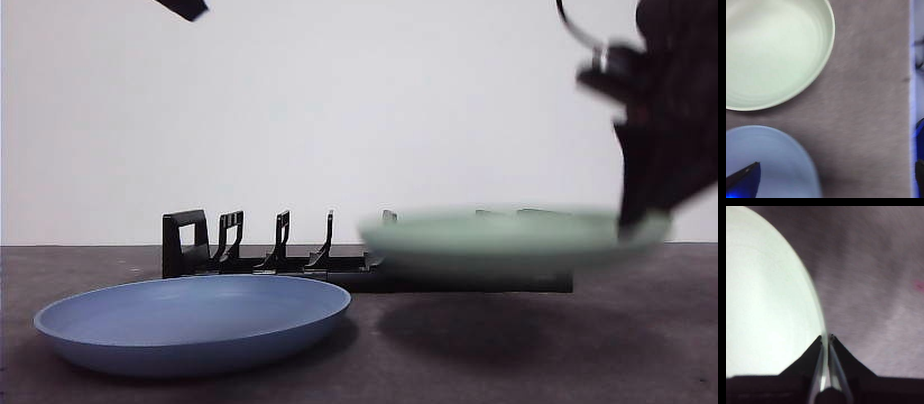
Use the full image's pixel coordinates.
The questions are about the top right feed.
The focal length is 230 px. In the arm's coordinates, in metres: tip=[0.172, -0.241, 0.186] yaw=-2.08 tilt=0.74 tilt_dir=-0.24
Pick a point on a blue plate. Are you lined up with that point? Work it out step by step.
Blue plate: at (781, 172)
Going straight down, the gripper lands at: (872, 188)
Error right in the image ≈ -0.121 m
Error up in the image ≈ 0.023 m
Image right, in the arm's axes = (cos(yaw), sin(yaw)) = (cos(-2.08), sin(-2.08)) = (-0.487, -0.873)
Image up, in the arm's axes = (-sin(yaw), cos(yaw)) = (0.873, -0.487)
Move = error right * image right + error up * image up = -0.121 * (-0.487, -0.873) + 0.023 * (0.873, -0.487) = (0.079, 0.094) m
Target = tip + move = (0.172, -0.241) + (0.079, 0.094) = (0.251, -0.147) m
Distance to move = sqrt(0.079^2 + 0.094^2) = 0.123 m
Lined up (within 0.02 m)? 0.123 >= 0.02, so no
